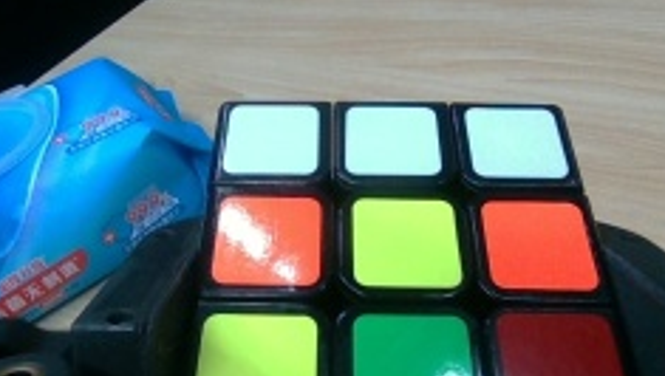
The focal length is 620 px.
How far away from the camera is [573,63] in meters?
0.352

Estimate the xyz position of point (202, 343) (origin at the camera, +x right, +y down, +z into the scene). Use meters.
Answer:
(-0.018, 0.022, 0.084)

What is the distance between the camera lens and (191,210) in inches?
12.94

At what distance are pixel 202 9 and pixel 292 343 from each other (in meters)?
0.526

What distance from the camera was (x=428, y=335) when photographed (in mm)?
84

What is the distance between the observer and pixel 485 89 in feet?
1.168

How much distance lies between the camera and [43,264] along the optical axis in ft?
0.953

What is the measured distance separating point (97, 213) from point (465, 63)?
0.230m

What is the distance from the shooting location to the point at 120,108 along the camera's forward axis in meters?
0.318

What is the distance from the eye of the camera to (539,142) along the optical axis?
106mm

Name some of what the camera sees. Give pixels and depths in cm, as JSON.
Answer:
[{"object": "cube", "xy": [394, 278], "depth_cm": 8.9}]

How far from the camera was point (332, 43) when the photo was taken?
0.447m

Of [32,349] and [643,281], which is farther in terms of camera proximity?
[32,349]

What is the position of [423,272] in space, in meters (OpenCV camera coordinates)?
(0.013, 0.013, 0.090)

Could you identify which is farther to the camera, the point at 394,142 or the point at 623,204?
the point at 623,204

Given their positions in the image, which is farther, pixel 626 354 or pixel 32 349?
pixel 32 349

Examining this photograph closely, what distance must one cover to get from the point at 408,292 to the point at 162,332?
0.114ft

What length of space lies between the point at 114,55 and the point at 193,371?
0.510 metres
